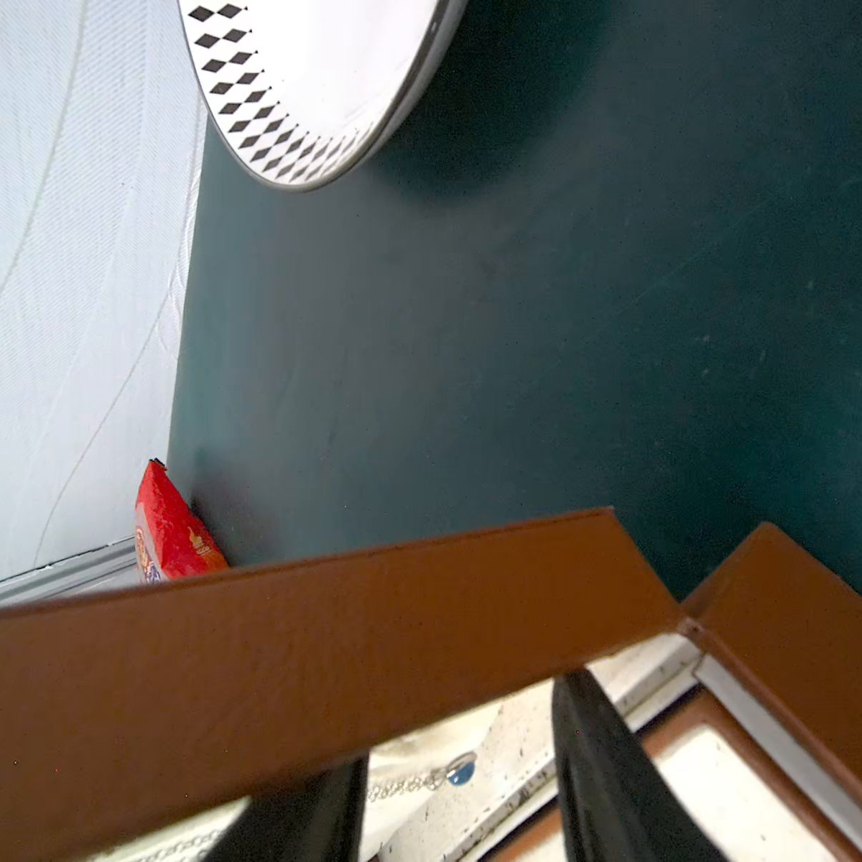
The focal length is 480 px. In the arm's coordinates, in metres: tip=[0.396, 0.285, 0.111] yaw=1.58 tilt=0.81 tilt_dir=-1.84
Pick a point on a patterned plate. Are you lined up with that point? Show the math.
Patterned plate: pixel (313, 73)
Spot straight below the gripper: (664, 525)
Offset right in the image ≈ -0.183 m
Offset up in the image ≈ 0.164 m
Image right, in the arm's axes = (cos(yaw), sin(yaw)) = (cos(1.58), sin(1.58)) = (-0.009, 1.000)
Image up, in the arm's axes = (-sin(yaw), cos(yaw)) = (-1.000, -0.009)
Move = offset right * image right + offset up * image up = -0.183 * (-0.009, 1.000) + 0.164 * (-1.000, -0.009) = (-0.162, -0.184) m
New position = tip + move = (0.396, 0.285) + (-0.162, -0.184) = (0.234, 0.101) m
Length of the move = sqrt((-0.162)^2 + (-0.184)^2) = 0.245 m
Lined up (within 0.02 m)? 0.245 >= 0.02, so no
